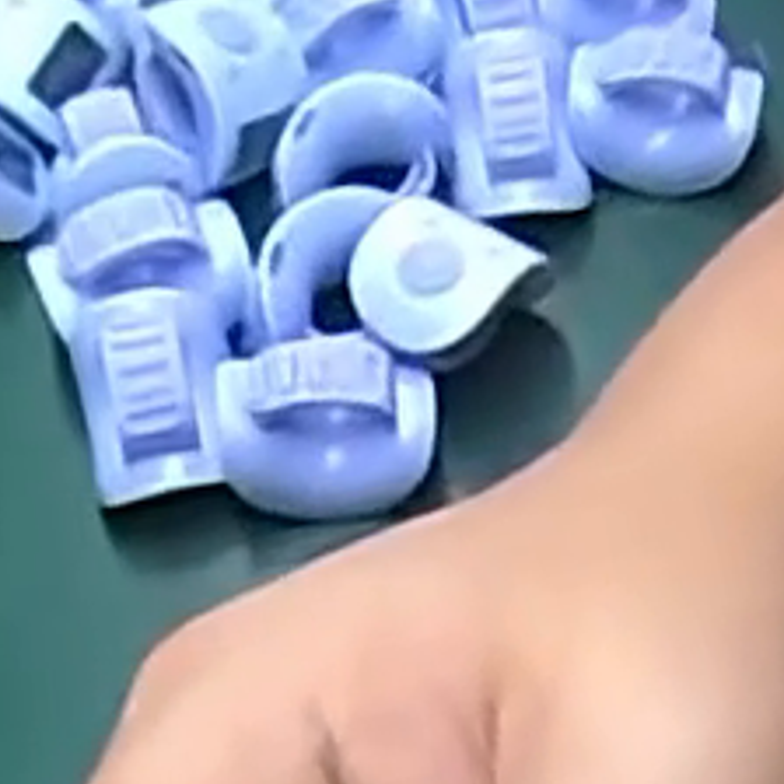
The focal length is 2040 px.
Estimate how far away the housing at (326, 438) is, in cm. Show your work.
Edge pixels: (216, 428), (437, 428)
Actual size ≈ 4.2 cm
Size in pixels = 437 - 216 = 221 px
Depth = focal length · actual size / size in pixels = 2040 · 4.2 / 221 = 38.8 cm
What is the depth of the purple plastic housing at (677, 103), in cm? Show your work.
Edge pixels: (566, 107), (763, 107)
Actual size ≈ 4.3 cm
Size in pixels = 763 - 566 = 197 px
Depth = focal length · actual size / size in pixels = 2040 · 4.3 / 197 = 44.5 cm
